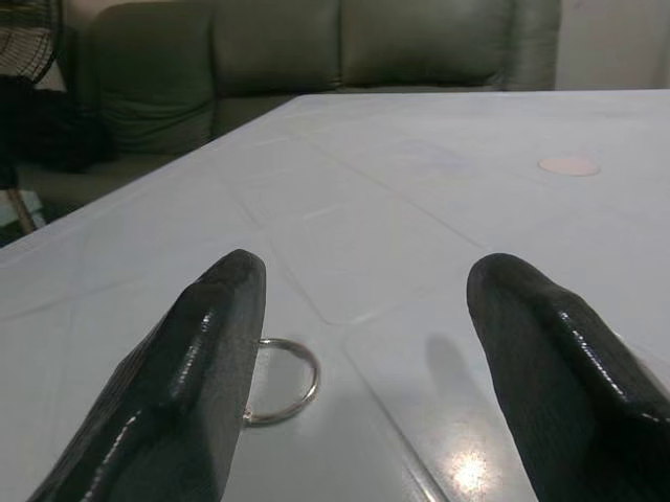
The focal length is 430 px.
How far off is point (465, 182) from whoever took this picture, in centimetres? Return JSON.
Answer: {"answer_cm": 32.4}
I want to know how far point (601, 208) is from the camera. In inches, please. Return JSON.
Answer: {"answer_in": 10.6}
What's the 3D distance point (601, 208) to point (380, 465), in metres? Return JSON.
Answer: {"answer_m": 0.229}
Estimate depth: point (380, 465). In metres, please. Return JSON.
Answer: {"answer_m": 0.125}
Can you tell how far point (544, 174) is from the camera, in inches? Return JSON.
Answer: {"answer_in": 13.0}
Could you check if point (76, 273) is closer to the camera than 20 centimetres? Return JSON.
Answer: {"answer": false}
